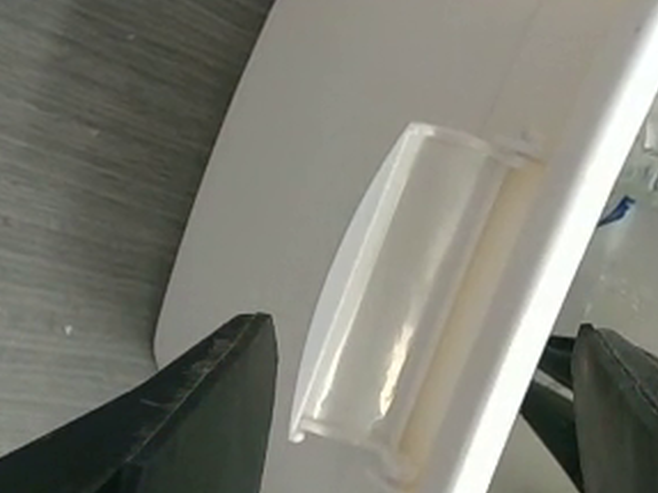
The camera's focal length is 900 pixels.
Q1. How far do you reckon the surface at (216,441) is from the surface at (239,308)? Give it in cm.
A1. 19.0 centimetres

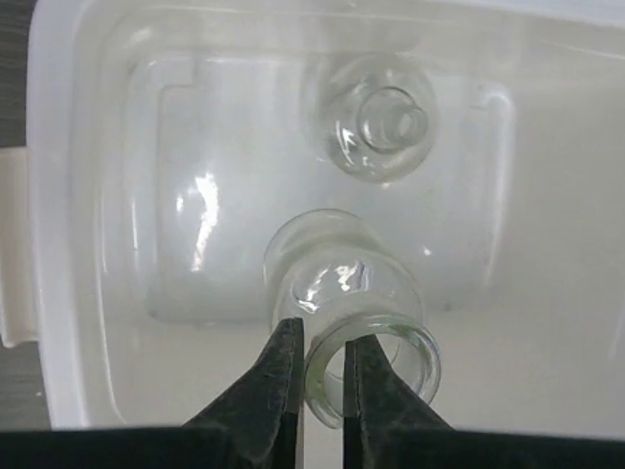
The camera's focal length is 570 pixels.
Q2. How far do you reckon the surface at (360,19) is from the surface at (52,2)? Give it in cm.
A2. 12.6 centimetres

